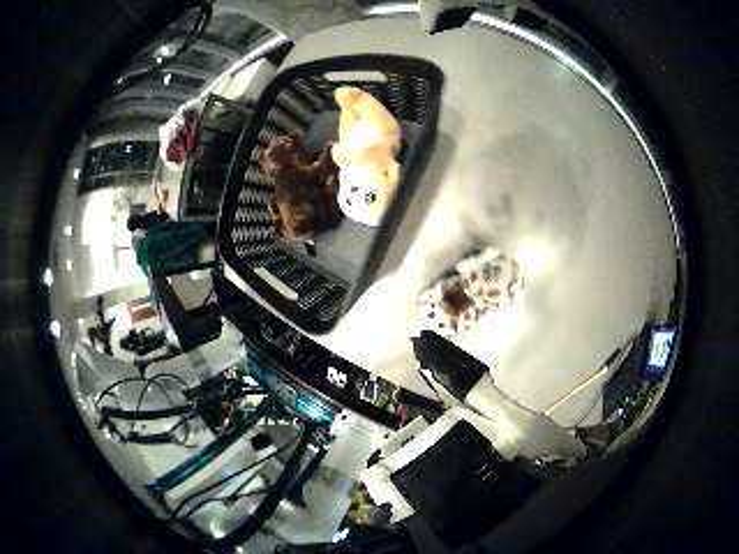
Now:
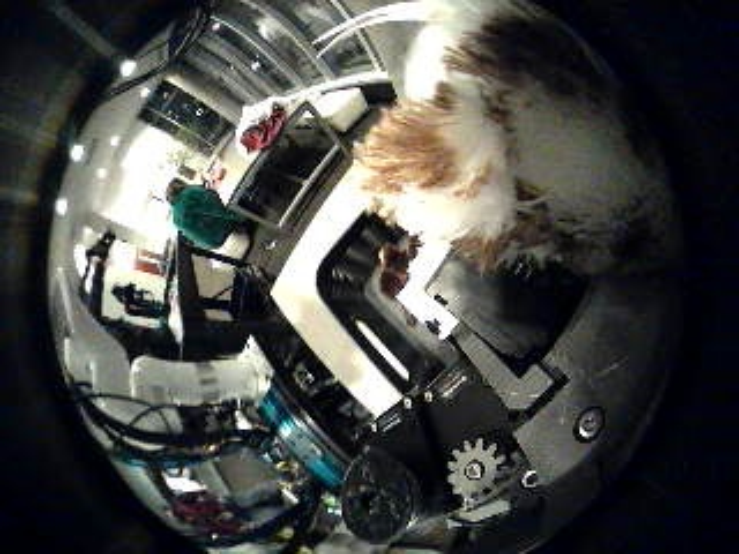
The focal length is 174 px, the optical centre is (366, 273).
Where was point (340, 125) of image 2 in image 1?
[252, 98]
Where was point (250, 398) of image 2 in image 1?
[239, 365]
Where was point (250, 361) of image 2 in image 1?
[228, 335]
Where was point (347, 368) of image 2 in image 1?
hidden
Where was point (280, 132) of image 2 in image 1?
[197, 133]
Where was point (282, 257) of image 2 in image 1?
hidden
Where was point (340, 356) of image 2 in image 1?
hidden
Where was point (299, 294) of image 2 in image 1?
hidden
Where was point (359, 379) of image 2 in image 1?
hidden
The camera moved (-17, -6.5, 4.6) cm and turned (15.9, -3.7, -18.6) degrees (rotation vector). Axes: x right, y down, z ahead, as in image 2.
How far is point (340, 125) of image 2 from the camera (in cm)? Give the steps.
In image 1: (252, 98)
Lens distortion: too large to triangulate
Depth ≈ 140.8 cm
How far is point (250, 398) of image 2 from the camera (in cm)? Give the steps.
In image 1: (239, 365)
Lens distortion: too large to triangulate
Depth ≈ 34.6 cm
